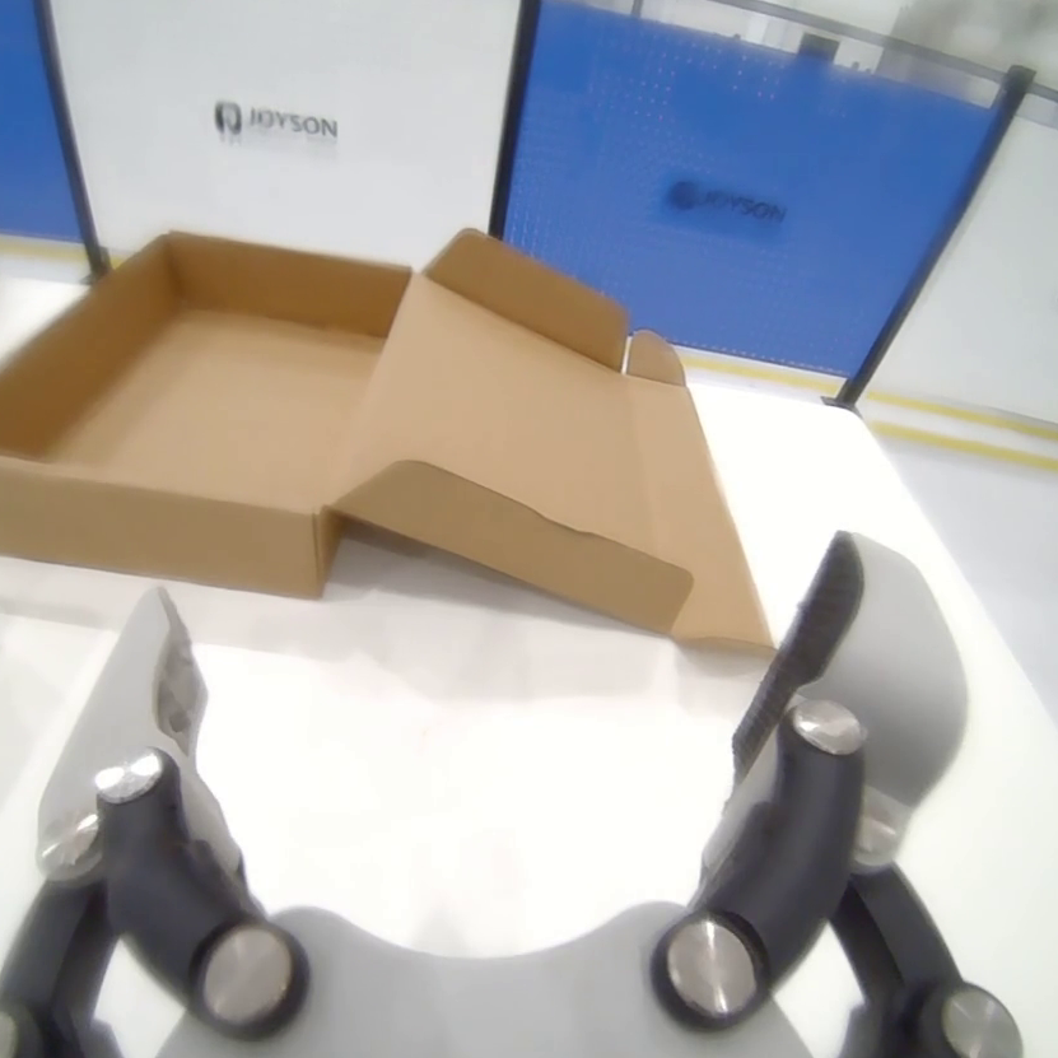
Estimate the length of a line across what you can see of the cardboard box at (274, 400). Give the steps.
Physical size ≈ 49.0 cm
Opposite edges: (2, 369), (706, 451)
Apparent size = √((706 - 2)² + (451 - 369)²) = 709 px
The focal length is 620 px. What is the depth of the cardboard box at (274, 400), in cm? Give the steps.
Depth = focal length · physical size / apparent size = 620 · 49.0 / 709 = 42.8 cm
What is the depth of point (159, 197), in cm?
215.9
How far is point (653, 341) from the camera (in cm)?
56.5
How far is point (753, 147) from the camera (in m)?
1.905
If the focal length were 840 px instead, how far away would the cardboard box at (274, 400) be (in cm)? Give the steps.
Depth = focal length · physical size / apparent size = 840 · 49.0 / 709 = 58.1 cm
